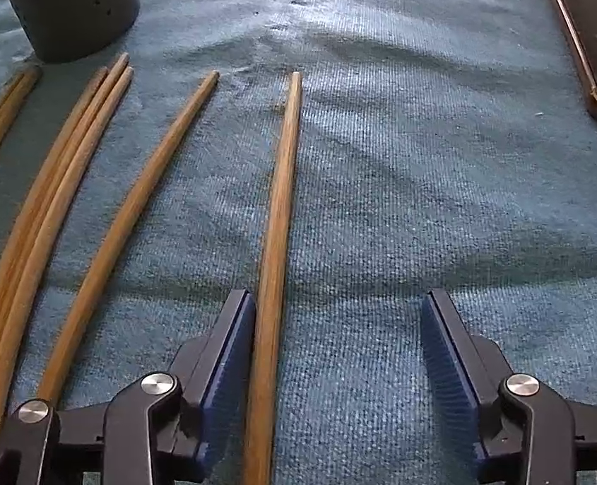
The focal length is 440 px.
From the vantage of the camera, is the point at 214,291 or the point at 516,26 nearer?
the point at 214,291

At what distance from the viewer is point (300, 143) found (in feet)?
0.536

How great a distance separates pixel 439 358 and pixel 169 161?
0.403 feet

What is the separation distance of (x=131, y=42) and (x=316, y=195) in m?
0.153

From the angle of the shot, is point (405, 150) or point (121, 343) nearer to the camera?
point (121, 343)

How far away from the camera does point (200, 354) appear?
9.9 centimetres

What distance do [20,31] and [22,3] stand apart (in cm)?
9.1

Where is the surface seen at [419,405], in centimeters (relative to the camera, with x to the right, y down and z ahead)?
(3.2, 4.6, 11.1)

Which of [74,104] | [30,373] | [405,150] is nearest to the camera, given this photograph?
[30,373]

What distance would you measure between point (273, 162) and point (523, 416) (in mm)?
122

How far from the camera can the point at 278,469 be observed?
0.351 feet

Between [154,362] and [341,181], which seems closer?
[154,362]

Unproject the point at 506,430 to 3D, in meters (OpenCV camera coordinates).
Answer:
(0.037, 0.036, 0.068)

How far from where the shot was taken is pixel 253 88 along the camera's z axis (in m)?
0.182

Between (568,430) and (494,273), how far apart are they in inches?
2.91

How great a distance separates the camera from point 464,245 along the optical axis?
0.444ft

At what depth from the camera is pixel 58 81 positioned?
0.665 ft

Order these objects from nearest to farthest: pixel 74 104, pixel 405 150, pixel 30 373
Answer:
1. pixel 30 373
2. pixel 405 150
3. pixel 74 104

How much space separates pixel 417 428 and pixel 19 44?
12.48 inches

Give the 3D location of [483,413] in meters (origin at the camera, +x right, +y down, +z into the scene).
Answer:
(0.033, 0.033, 0.071)

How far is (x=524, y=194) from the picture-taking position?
143mm

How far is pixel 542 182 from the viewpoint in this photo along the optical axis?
14.4 centimetres

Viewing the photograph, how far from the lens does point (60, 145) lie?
17.0cm
